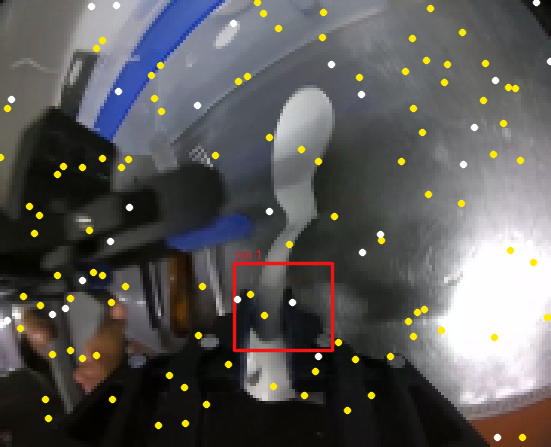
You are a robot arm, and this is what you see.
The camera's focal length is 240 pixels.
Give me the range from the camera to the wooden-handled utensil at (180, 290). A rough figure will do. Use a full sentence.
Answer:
The range from the camera to the wooden-handled utensil at (180, 290) is 0.26 metres.
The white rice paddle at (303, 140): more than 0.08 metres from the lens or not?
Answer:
yes
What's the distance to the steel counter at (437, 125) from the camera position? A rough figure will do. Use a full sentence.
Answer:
The depth of the steel counter at (437, 125) is 0.12 metres.
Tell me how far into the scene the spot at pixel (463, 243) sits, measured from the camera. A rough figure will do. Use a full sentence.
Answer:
The camera is separated from the spot at pixel (463, 243) by 0.11 metres.
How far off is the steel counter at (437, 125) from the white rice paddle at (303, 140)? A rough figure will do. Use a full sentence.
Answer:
In the real scene, the white rice paddle at (303, 140) and the steel counter at (437, 125) are separated by 0.10 metres, point to point.
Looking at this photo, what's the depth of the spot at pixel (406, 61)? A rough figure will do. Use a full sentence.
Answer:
The spot at pixel (406, 61) sits 0.12 metres from the camera.
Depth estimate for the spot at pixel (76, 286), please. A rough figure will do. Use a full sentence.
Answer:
The spot at pixel (76, 286) has a depth from the camera of 0.08 metres.
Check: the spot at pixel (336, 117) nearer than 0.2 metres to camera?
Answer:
yes
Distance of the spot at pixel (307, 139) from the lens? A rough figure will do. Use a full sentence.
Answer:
Relative to the camera, the spot at pixel (307, 139) sits at a depth of 0.16 metres.
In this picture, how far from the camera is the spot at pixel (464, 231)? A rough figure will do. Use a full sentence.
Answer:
The distance between the lens and the spot at pixel (464, 231) is 0.11 metres.
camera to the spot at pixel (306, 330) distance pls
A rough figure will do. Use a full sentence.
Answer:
Relative to the camera, the spot at pixel (306, 330) sits at a depth of 0.09 metres.
